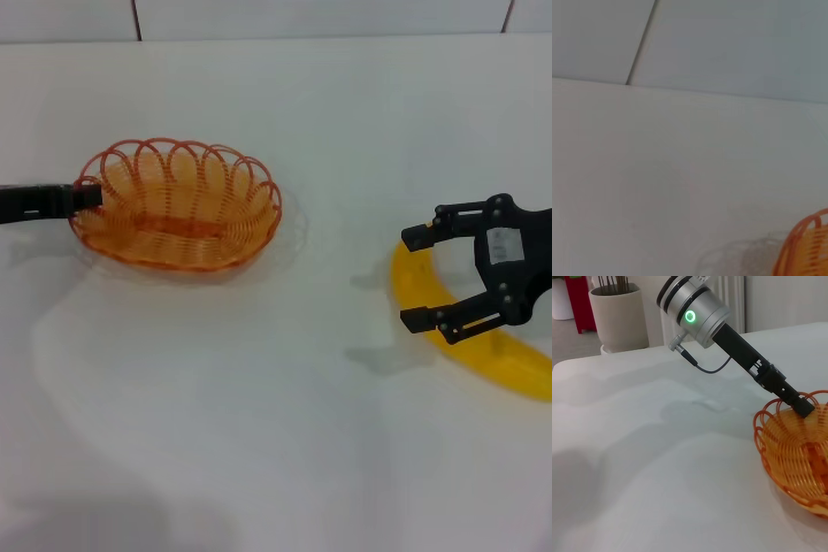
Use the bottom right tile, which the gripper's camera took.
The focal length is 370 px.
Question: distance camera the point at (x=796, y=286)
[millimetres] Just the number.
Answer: 1272

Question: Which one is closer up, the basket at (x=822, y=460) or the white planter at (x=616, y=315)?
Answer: basket

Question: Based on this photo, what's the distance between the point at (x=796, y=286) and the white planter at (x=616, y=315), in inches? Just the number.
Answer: 49

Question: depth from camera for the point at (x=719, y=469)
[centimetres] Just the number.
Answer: 41

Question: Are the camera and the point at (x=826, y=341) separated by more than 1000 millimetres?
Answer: Nope.

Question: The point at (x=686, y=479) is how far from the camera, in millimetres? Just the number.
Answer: 403

